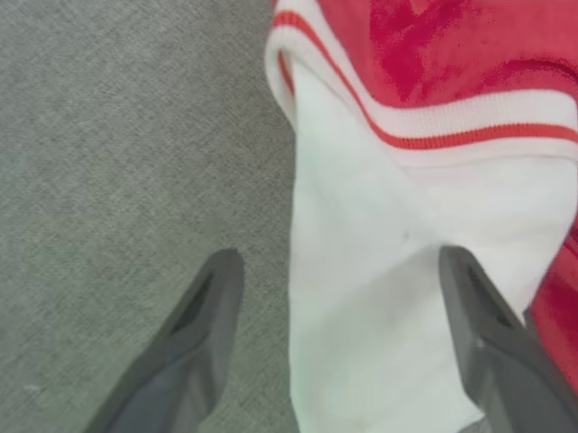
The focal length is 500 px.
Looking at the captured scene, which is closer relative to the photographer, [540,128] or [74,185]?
[540,128]

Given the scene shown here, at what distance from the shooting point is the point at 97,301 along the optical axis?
0.507ft

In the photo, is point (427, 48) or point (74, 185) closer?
point (427, 48)

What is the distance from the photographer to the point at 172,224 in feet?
0.51

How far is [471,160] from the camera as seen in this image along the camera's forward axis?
108 mm

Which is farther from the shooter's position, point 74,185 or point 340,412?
point 74,185

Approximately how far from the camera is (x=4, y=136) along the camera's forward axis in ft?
0.53

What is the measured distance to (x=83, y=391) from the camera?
0.15 meters

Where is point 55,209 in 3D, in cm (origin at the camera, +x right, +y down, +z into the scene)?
(-7.0, -0.2, 15.9)

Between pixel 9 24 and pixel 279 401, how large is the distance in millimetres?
148

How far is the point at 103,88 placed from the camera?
16.3 cm

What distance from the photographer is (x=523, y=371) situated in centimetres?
6.9

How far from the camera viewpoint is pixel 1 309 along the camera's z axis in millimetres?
156

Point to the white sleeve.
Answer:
[392,254]

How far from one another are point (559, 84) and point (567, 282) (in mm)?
60

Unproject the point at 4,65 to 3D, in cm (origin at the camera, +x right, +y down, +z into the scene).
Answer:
(-9.1, -4.9, 16.6)

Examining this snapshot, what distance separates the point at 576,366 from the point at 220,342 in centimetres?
11.0

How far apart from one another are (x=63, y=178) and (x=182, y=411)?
0.354 feet
